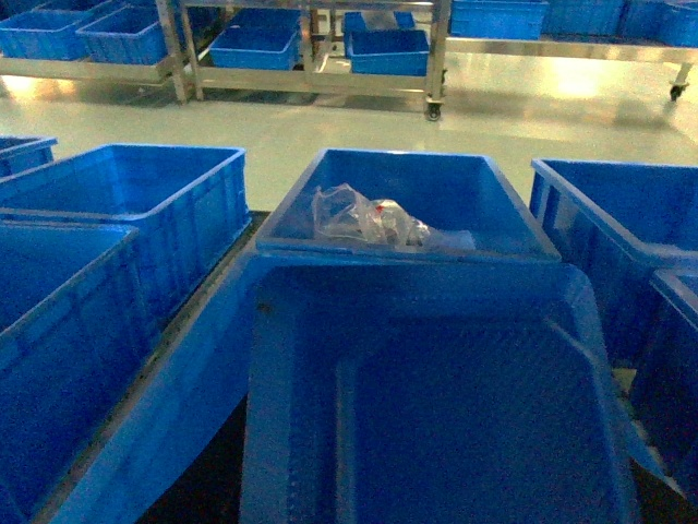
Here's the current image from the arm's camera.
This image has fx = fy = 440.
### Which of the spot at column 148, row 431 and the spot at column 161, row 211 is at the front, depth-wise?
The spot at column 148, row 431.

### Which of the spot at column 1, row 156 and the spot at column 337, row 230 is at the front, depth-wise?
The spot at column 337, row 230.

### how far away is the spot at column 328, row 219 from the camera in this shot
[centimeters] Roughly is fine.
74 cm.

